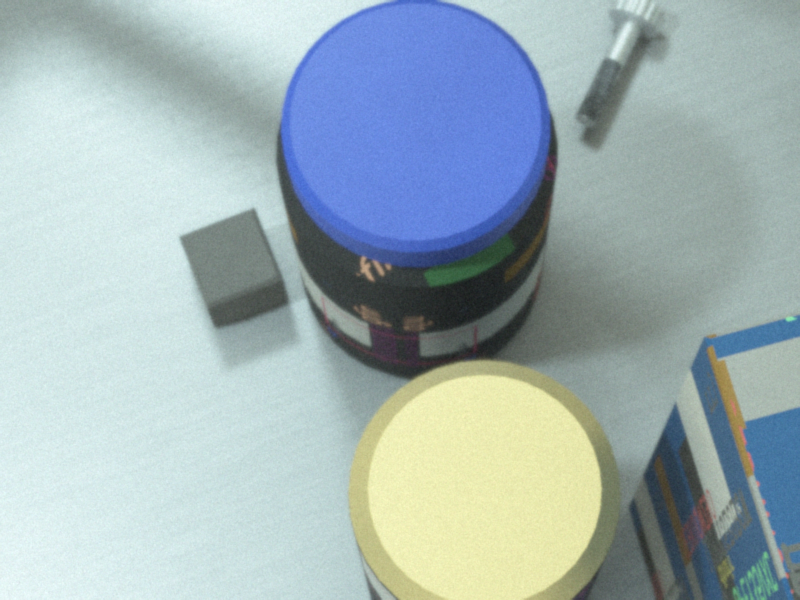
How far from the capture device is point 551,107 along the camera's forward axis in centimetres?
58.7

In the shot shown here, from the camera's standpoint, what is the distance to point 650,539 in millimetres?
531

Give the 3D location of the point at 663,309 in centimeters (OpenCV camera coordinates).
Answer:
(6.8, 0.2, 57.1)

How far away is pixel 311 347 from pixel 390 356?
0.114ft

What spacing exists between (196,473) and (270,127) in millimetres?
95

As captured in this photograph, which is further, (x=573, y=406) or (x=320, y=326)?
(x=320, y=326)

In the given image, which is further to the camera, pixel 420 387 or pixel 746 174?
pixel 746 174

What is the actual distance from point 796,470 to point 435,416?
0.077 meters

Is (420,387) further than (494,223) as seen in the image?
No

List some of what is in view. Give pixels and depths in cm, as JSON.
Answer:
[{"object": "bolt", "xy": [619, 51], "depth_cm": 58.0}, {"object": "block", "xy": [234, 267], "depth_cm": 55.5}]

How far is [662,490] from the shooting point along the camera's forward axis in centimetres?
49.0

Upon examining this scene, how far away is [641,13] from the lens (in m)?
0.578

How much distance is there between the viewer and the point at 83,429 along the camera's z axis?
0.566 m

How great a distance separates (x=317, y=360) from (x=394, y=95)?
0.388ft

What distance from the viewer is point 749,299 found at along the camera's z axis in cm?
57.1

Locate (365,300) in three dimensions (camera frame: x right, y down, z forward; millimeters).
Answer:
(-8, 0, 498)

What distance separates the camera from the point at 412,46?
472 mm

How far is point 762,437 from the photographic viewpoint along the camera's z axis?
1.262ft
